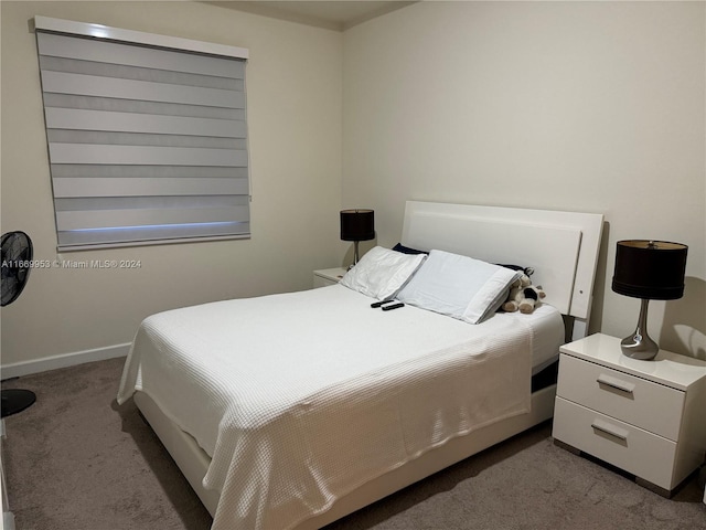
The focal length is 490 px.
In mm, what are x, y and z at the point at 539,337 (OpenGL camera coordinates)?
(958, -370, -2506)

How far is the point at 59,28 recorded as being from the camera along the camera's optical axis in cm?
299

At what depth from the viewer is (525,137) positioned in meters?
2.94

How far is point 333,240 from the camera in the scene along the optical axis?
4508mm

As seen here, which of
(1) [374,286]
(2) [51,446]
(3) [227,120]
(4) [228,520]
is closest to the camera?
(4) [228,520]

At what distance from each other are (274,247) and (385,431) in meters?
2.52

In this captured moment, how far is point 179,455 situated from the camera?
2121 mm

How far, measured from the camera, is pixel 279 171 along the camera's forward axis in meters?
4.08

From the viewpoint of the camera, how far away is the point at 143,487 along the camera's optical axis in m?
2.12

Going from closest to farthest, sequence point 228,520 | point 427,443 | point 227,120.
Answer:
point 228,520
point 427,443
point 227,120

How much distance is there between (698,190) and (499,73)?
1.33 m

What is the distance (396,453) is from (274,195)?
2659 millimetres

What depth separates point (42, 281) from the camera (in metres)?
3.21

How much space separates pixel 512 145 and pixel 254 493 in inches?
95.8

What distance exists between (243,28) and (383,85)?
3.78 ft

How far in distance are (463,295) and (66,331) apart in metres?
2.66

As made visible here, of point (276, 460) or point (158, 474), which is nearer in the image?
point (276, 460)

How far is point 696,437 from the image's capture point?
2123 millimetres

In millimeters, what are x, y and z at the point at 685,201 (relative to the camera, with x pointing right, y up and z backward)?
(1571, 300, -2311)

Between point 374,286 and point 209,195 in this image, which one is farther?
point 209,195

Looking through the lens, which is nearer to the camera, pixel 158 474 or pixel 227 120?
pixel 158 474

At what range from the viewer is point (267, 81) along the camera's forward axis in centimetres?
390

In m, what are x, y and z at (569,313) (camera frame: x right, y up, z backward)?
(1.20, -0.26, -2.70)
